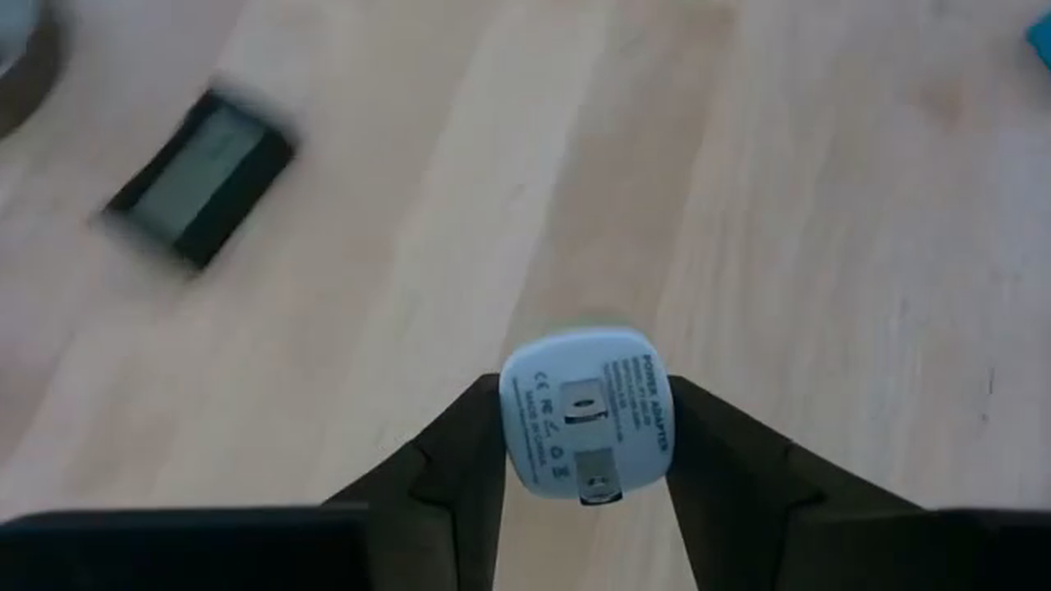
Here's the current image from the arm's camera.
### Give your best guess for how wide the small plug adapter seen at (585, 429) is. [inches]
About 1.1 inches.

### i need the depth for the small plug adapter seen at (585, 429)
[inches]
About 3.3 inches.

